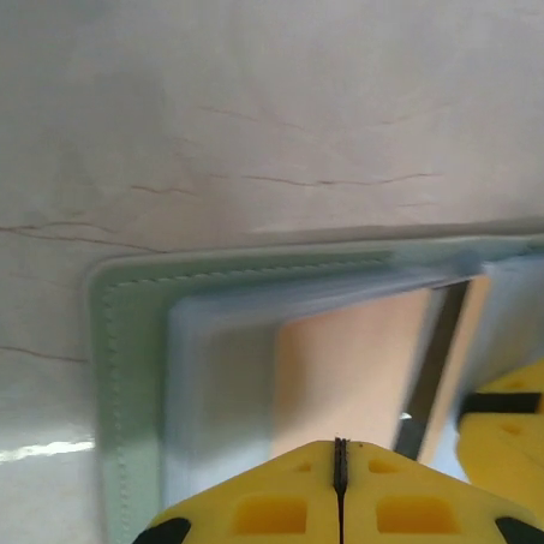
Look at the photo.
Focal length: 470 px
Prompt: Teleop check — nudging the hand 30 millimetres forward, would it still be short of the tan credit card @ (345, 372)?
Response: no

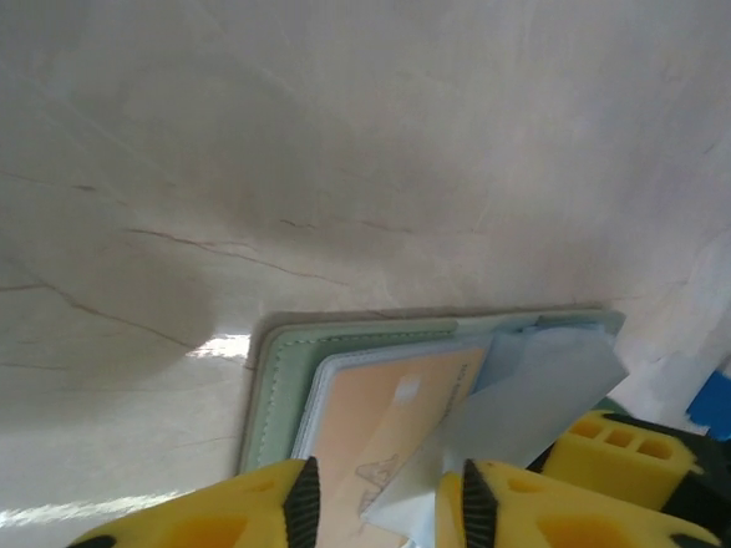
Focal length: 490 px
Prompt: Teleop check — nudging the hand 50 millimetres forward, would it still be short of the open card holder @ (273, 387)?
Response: no

